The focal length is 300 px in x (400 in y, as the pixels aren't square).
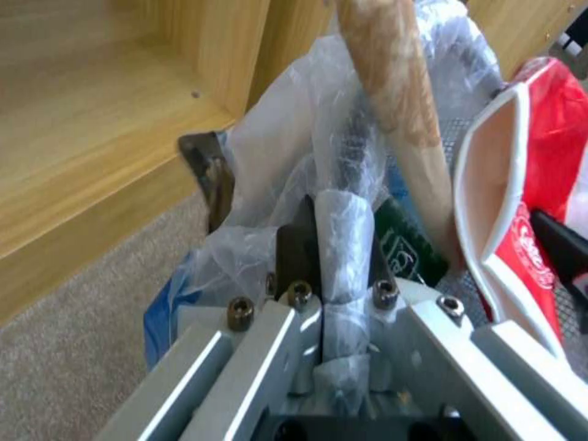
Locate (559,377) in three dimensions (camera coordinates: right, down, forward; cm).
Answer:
(6.0, 2.6, 6.6)

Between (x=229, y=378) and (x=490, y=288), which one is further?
(x=490, y=288)

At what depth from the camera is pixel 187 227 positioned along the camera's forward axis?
482 mm

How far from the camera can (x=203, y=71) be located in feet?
1.700

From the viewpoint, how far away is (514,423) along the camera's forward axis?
0.057 metres

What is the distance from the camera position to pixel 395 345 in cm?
9.2

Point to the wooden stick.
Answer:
[398,111]

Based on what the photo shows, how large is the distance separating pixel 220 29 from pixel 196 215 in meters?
0.224

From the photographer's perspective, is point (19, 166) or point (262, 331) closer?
point (262, 331)

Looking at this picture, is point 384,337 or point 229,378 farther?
point 384,337

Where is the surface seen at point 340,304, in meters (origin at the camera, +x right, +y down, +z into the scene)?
(0.015, 0.020, 0.096)

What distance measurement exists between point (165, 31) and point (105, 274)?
34.3cm

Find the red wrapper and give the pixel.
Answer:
(554,141)

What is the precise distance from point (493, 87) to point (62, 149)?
0.442m

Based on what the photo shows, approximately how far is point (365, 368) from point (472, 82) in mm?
127

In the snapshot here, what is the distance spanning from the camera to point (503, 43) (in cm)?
87.8

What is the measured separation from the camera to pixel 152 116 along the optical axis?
1.445ft

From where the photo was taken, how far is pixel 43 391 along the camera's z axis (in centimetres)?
32.7

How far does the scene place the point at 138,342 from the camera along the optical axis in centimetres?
38.2

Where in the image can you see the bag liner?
(275, 158)
